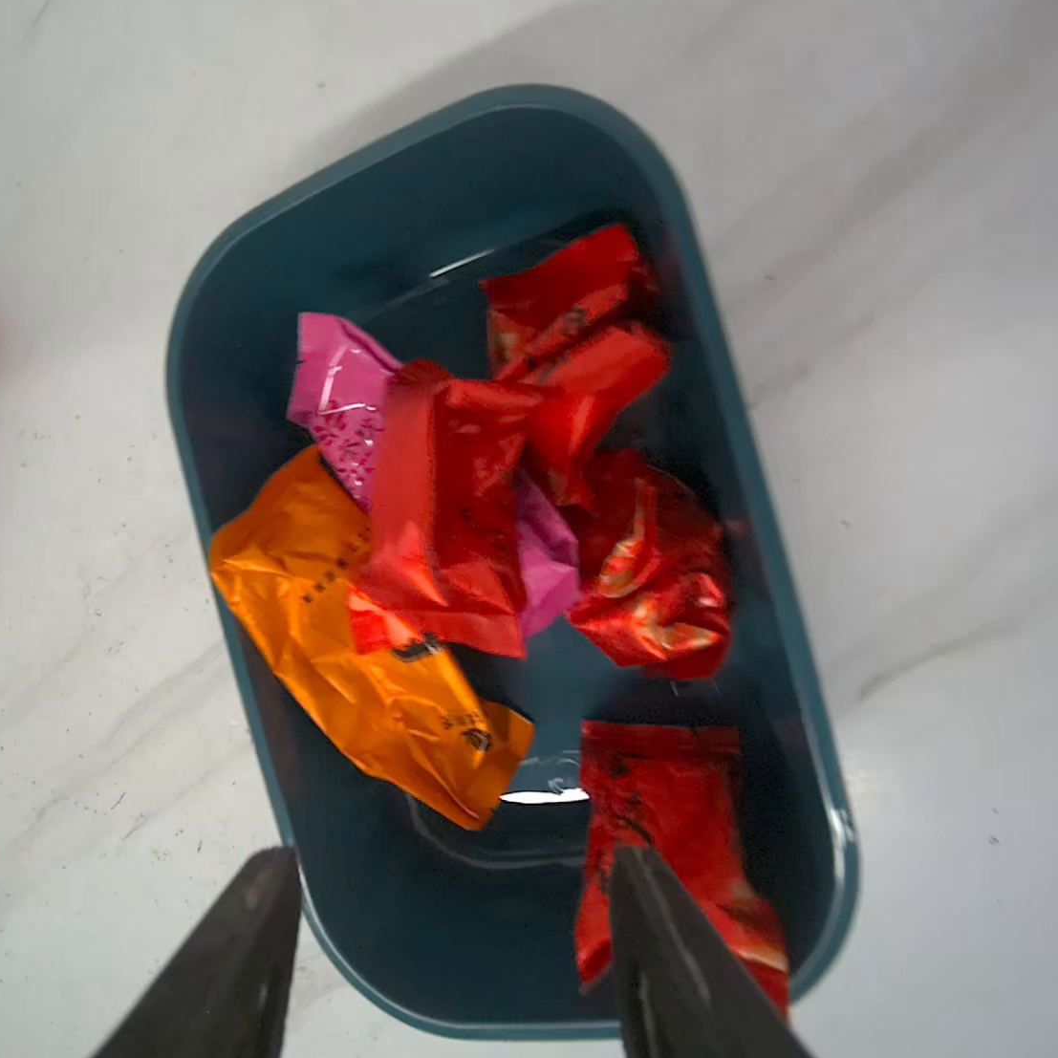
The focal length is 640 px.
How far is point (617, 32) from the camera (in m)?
0.214
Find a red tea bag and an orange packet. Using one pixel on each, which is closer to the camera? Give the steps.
Red tea bag: pixel (654, 610), depth ≈ 18.1 cm
Orange packet: pixel (399, 714), depth ≈ 21.9 cm
Compare the depths: 18.1 < 21.9
Closer to the camera: red tea bag
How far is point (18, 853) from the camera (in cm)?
33.6
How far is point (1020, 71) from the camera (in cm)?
18.2
